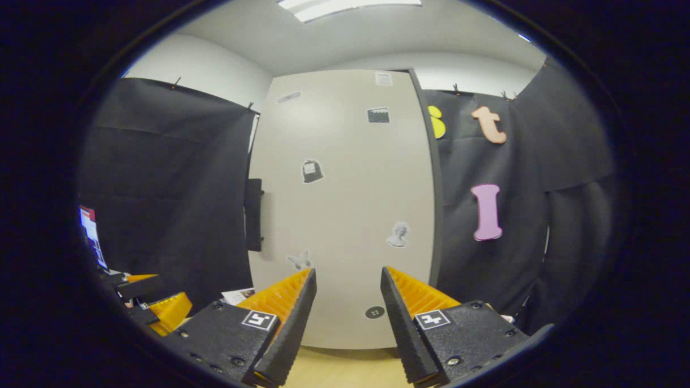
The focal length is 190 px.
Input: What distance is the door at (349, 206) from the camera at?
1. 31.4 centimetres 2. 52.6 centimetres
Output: 1.
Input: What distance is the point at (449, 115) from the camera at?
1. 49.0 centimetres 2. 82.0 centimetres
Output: 2.
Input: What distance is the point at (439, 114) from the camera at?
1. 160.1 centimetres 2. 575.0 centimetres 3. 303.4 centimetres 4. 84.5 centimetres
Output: 4.
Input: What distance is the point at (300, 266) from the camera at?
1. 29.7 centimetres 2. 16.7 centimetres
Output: 1.
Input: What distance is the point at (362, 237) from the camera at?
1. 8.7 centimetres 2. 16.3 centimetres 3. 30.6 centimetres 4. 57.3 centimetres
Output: 3.
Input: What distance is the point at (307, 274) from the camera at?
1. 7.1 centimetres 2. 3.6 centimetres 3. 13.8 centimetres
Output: 3.
